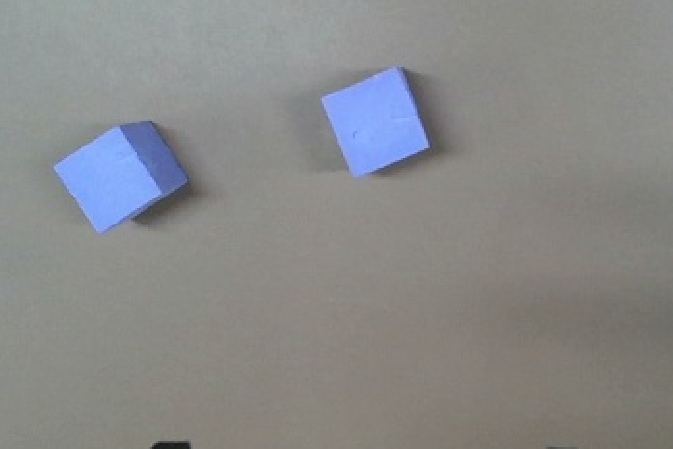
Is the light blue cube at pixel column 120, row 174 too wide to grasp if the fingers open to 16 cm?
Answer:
Nope
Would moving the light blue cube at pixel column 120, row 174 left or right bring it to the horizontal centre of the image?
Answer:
right
